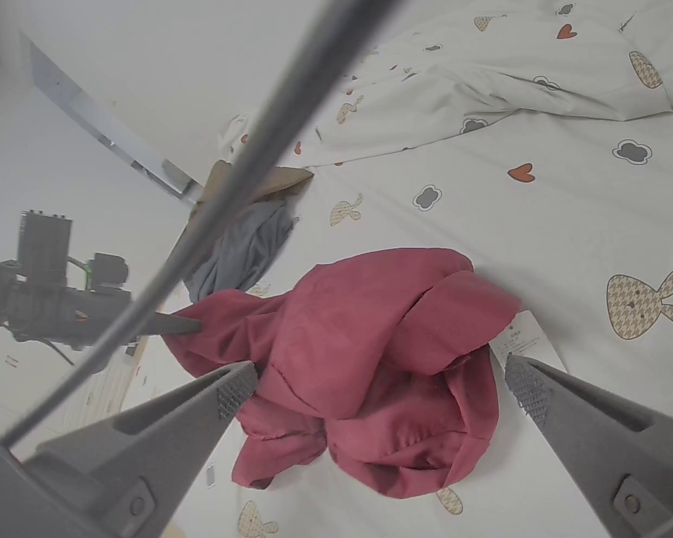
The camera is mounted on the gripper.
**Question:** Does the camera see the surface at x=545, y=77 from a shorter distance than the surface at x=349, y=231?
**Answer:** Yes.

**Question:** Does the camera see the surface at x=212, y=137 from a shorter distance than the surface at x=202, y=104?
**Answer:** No.

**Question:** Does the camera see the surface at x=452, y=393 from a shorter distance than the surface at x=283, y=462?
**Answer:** Yes.

